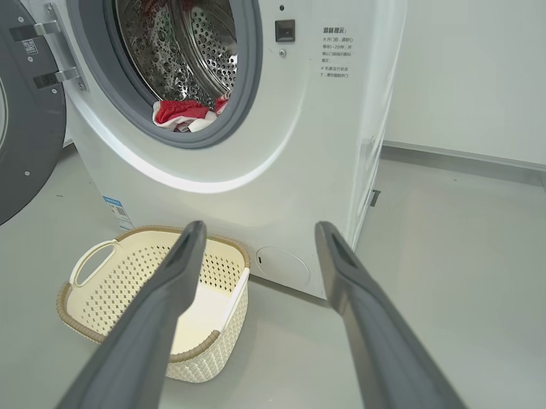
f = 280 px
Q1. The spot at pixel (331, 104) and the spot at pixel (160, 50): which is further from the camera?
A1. The spot at pixel (160, 50).

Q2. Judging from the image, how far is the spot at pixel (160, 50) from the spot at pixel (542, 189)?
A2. 1131 mm.

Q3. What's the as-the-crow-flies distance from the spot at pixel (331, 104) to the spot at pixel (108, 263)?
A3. 475 mm.

